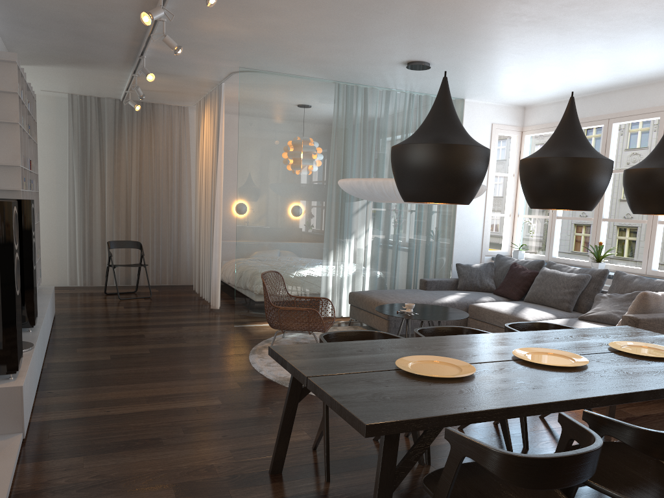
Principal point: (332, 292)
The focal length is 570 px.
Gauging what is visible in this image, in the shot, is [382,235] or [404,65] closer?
[404,65]

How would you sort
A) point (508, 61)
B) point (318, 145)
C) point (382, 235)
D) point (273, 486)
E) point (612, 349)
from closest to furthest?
point (273, 486)
point (612, 349)
point (508, 61)
point (318, 145)
point (382, 235)

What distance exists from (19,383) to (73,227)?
18.8ft

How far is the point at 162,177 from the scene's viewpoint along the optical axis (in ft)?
28.5

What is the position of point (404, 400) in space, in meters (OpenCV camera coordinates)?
(0.27, 0.40, 2.13)

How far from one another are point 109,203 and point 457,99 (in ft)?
16.9

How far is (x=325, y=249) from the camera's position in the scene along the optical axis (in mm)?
6739

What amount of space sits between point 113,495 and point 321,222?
446cm

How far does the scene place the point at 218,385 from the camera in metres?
4.35

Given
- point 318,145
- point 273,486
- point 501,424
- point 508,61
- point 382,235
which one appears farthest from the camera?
point 382,235

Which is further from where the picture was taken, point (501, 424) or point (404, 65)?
point (404, 65)

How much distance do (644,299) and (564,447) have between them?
9.77 ft

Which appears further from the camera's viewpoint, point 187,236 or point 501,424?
point 187,236

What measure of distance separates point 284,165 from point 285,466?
13.4 feet

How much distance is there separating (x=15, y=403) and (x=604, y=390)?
9.77 feet

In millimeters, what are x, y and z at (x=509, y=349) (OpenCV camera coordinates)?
(932, 302, 3002)

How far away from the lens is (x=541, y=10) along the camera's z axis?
3.98m

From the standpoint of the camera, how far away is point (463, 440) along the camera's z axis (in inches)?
72.4

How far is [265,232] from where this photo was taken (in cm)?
642

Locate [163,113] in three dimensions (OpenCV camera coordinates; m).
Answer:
(-2.51, -2.66, 8.57)

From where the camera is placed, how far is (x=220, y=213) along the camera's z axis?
23.0 ft

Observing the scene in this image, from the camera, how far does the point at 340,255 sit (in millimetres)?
6825

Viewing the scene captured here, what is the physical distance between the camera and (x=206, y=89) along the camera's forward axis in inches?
289
